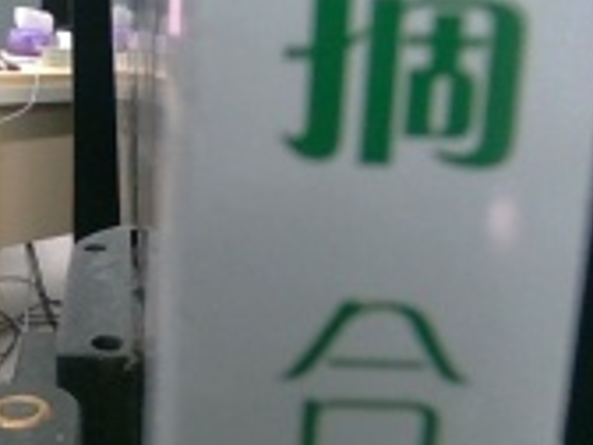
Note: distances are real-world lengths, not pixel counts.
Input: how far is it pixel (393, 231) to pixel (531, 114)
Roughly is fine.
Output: 1 cm.
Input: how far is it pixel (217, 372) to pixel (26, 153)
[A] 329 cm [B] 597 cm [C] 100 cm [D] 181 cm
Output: D
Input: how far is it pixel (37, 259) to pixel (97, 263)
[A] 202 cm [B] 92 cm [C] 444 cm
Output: A
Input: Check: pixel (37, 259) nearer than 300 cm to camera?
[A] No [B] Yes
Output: B
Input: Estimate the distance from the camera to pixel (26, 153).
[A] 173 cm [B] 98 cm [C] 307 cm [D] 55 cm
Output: A
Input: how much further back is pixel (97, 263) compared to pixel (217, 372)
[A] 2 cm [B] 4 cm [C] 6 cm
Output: C
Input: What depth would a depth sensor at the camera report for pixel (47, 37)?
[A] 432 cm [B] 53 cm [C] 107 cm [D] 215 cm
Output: D
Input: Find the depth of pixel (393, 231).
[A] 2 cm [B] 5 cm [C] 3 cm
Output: B
